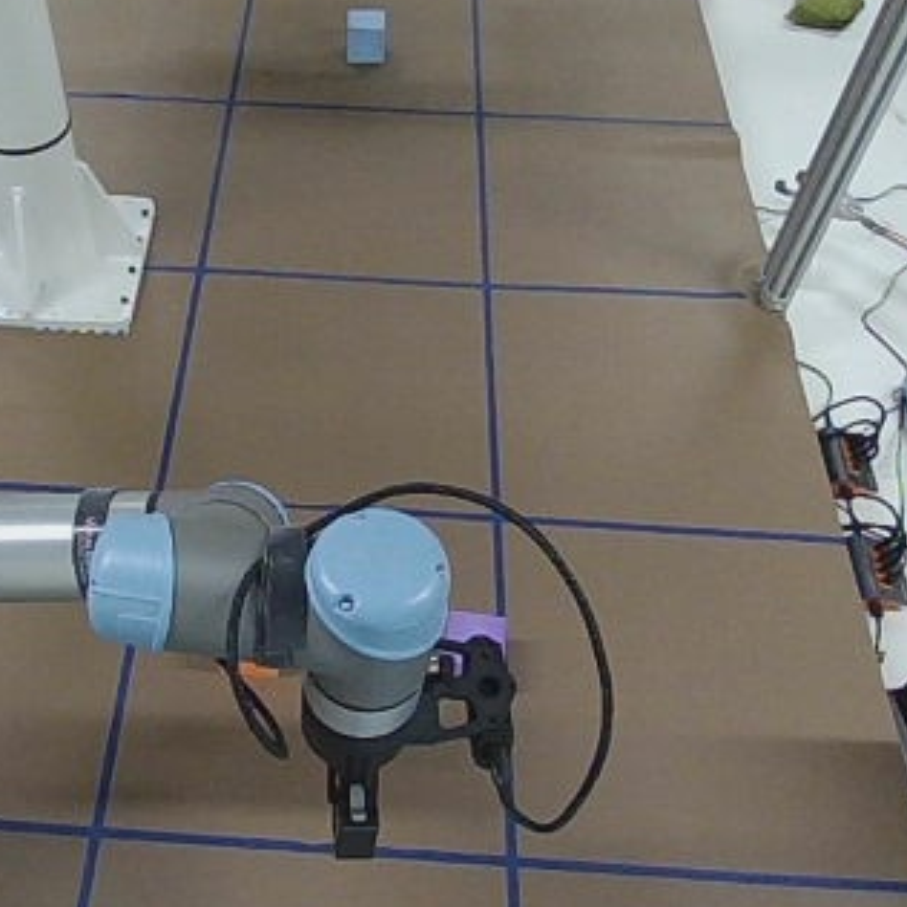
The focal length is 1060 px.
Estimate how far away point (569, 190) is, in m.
1.582
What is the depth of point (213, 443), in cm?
129.9
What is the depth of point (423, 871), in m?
1.001
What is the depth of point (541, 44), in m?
1.814
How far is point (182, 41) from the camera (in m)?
1.807
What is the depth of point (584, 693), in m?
1.109
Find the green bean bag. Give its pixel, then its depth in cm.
(822, 4), 201.8 cm
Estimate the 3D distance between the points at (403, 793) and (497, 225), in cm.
88.1
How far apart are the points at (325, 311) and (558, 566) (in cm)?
49.1
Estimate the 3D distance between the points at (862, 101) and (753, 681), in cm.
65.6
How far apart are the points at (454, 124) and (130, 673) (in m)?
1.068
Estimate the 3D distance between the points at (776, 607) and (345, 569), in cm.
80.0
